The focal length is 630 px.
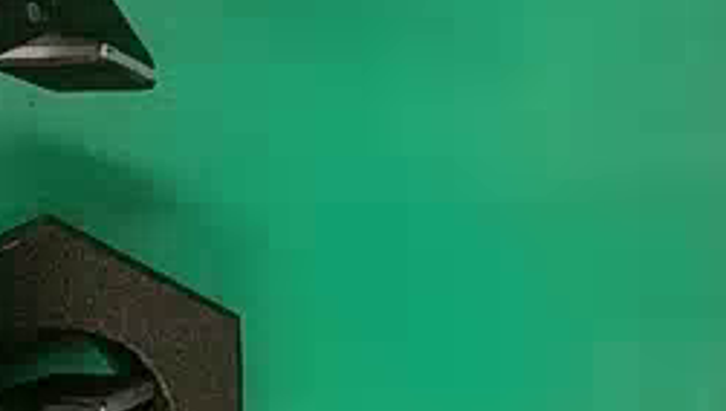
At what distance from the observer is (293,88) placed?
238 millimetres

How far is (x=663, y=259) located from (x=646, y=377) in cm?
7.2

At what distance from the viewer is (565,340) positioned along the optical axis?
0.30m

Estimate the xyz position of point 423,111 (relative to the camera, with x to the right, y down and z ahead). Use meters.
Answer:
(0.027, -0.040, 0.270)

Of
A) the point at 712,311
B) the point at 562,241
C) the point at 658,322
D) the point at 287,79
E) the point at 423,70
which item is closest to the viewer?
the point at 287,79

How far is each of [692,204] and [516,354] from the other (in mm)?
186

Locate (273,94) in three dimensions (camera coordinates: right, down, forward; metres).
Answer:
(-0.032, -0.040, 0.234)

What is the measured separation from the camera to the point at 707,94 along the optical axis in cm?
40.4

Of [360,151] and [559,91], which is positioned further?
[559,91]

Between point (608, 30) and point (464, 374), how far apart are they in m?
0.22

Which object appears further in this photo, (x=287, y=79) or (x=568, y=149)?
(x=568, y=149)

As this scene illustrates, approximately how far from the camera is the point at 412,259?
0.842 ft

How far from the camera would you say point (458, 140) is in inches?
10.97

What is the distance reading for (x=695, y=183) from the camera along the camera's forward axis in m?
0.39

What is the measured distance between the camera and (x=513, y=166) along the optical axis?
0.968 ft

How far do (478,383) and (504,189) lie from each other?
9.0cm

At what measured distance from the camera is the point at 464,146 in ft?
0.92

